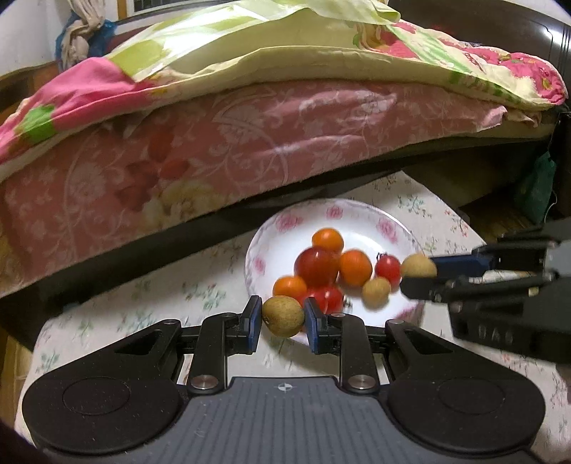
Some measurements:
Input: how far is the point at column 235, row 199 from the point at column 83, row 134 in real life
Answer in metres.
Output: ~0.176 m
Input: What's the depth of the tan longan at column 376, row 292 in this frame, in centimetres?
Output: ~23.2 cm
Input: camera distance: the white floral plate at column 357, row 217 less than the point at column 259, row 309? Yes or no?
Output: no
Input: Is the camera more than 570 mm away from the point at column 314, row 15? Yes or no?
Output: no
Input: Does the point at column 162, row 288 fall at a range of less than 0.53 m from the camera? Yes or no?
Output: yes
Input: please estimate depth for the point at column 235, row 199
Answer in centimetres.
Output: ~27.1 cm
